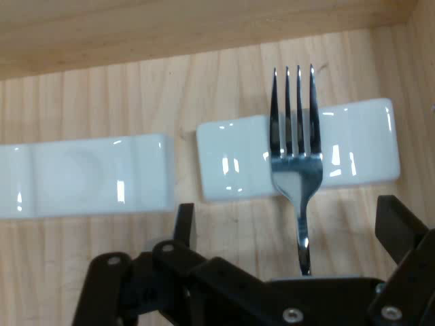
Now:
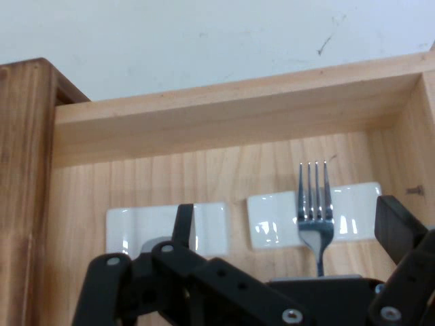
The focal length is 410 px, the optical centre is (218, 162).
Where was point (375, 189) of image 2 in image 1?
[384, 108]
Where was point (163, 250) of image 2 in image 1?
on the gripper
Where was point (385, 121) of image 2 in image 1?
[399, 9]
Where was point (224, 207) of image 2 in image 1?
[164, 143]
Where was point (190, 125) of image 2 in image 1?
[103, 11]
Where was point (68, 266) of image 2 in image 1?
out of view
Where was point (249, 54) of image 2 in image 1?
out of view
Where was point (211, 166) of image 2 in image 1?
[147, 84]
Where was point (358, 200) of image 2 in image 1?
[359, 126]
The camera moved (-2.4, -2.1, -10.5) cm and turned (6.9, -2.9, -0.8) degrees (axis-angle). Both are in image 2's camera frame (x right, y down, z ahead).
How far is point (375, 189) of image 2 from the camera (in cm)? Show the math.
Match in image 1: (384, 108)
Lens distortion: small
Corrected for the turn = (384, 108) rotated by (-6.9, 2.9, 0.8) degrees = (408, 160)
Parallax in x = 408 - 375 = 33 px
Pixels from centre = 408 - 218 = 190 px
Depth = (focal length × move right - pixels from centre × move ahead) / parallax = (410 × (-2.4) - 190 × (-10.5)) / 33 = (-984 - (-1995)) / 33 = 1011 / 33 = 30.6 cm
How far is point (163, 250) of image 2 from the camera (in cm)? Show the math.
Match in image 1: it moves with the camera, so can't triangulate
Estimated depth ≈ 13.4 cm
